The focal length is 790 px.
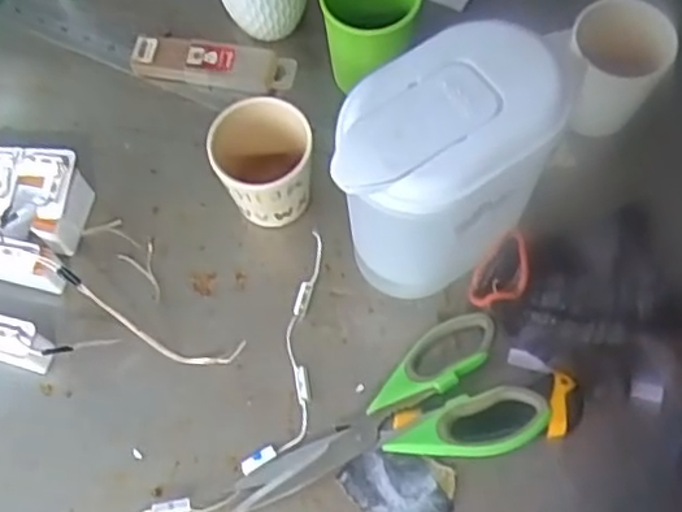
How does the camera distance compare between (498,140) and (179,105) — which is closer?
(498,140)

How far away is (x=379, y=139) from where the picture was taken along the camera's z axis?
42.6cm

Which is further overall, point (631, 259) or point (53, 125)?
point (53, 125)

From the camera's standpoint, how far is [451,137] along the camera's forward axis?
1.402ft

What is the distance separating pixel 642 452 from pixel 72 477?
393mm

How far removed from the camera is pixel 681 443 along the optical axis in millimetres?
535

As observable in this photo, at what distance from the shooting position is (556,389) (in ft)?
1.798

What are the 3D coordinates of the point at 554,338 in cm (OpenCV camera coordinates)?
(15.0, 5.8, 56.2)

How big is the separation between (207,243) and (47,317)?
0.495 feet

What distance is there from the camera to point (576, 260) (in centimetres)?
57.4

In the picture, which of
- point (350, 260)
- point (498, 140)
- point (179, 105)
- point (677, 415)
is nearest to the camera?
point (498, 140)

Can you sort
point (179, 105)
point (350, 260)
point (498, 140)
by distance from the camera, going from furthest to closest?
point (179, 105) → point (350, 260) → point (498, 140)

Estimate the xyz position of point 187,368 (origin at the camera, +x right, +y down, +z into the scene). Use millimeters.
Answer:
(-112, 82, 579)

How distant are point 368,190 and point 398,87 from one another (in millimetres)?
60

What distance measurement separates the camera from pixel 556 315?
56.5 centimetres

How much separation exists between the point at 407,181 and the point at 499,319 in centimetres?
18.9

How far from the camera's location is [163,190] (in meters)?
0.624

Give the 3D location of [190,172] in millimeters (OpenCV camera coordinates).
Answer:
(-119, -66, 624)

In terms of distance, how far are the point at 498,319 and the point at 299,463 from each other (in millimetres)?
173

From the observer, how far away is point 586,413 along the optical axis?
1.797 ft

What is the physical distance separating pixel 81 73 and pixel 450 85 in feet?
1.267

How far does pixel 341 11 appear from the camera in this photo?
0.599m
